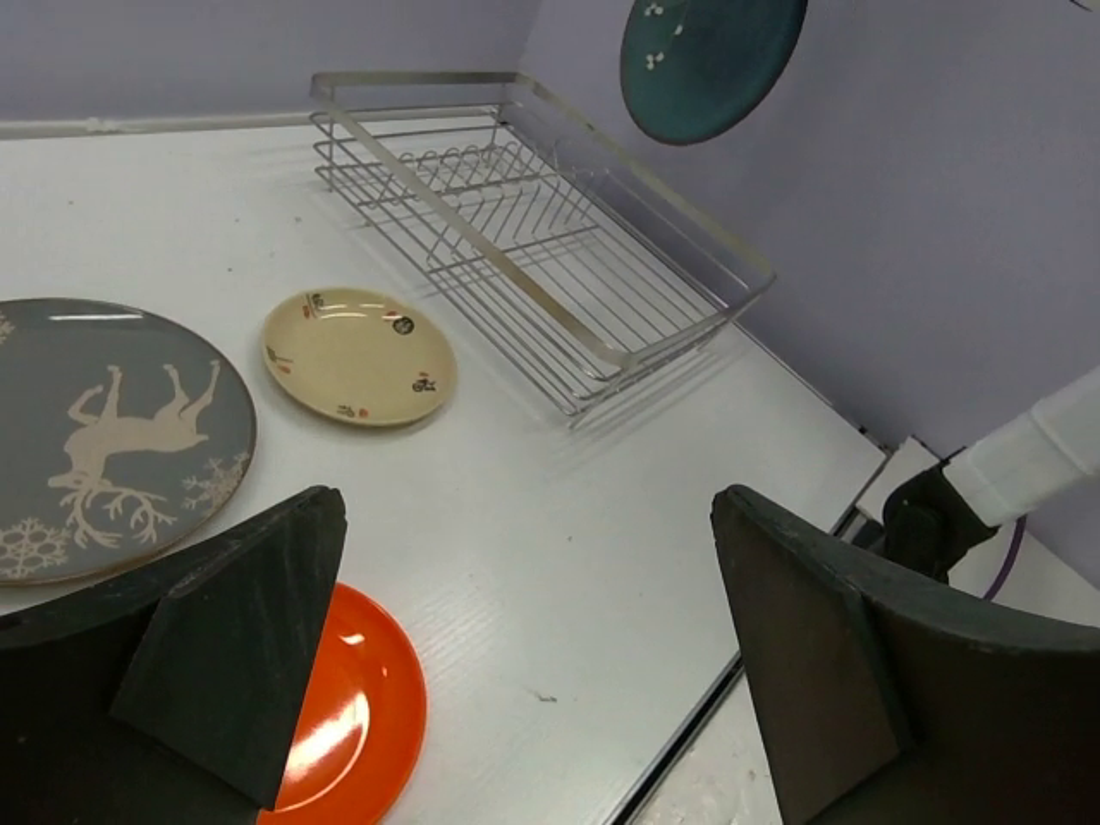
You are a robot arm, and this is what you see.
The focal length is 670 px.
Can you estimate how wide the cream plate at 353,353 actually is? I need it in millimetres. 150
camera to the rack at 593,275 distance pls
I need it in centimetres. 77.6
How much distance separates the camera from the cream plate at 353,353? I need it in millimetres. 541
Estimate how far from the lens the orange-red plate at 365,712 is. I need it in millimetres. 367
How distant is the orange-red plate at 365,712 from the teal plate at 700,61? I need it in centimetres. 61.6
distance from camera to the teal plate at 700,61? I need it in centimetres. 63.2
